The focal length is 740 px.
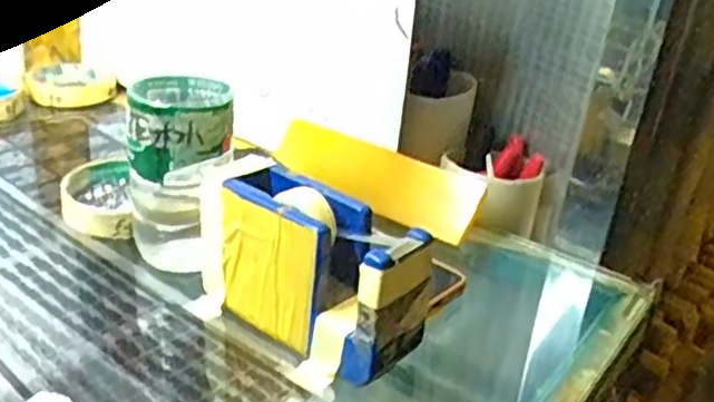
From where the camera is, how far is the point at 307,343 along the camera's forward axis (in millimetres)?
399

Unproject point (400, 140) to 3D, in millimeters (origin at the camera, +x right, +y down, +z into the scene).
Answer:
(35, -48, 590)

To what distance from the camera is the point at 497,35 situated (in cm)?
65.4

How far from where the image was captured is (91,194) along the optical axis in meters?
0.558

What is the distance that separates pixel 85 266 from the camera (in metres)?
0.468

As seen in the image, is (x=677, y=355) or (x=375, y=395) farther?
(x=677, y=355)

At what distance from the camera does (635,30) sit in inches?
18.97

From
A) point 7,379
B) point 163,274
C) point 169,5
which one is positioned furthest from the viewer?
point 169,5

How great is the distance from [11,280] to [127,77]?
1.152ft

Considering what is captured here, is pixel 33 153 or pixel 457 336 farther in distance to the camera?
pixel 457 336

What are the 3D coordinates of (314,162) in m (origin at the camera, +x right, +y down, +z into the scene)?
(-0.037, -0.034, 0.648)

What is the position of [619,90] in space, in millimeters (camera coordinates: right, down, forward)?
(177, -74, 498)

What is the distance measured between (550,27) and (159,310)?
1.271ft

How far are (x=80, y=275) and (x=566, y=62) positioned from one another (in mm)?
403

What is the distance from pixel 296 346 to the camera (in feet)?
1.332

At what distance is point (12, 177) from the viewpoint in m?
0.576

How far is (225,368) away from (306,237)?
3.26 inches

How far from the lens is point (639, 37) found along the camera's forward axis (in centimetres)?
48.1

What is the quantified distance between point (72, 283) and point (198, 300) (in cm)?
7.9

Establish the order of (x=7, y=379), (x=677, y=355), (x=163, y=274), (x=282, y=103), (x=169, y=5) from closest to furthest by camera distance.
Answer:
(x=7, y=379) → (x=163, y=274) → (x=282, y=103) → (x=169, y=5) → (x=677, y=355)

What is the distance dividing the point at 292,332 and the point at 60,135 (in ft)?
1.310

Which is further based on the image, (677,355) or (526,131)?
(677,355)

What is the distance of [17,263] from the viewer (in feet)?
1.518
